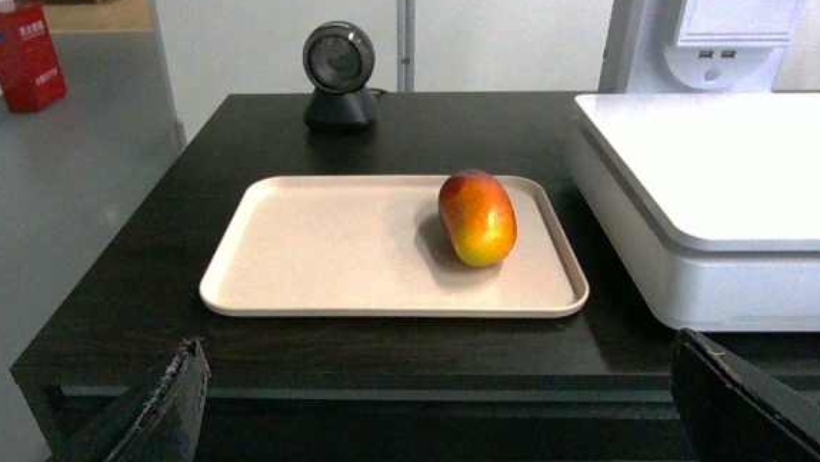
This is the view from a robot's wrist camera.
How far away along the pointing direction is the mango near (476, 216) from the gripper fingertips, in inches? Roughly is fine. Roughly 13in.
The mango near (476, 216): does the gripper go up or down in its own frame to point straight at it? The gripper should go down.
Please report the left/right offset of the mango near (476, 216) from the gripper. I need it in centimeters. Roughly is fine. It comes to 7cm to the right.
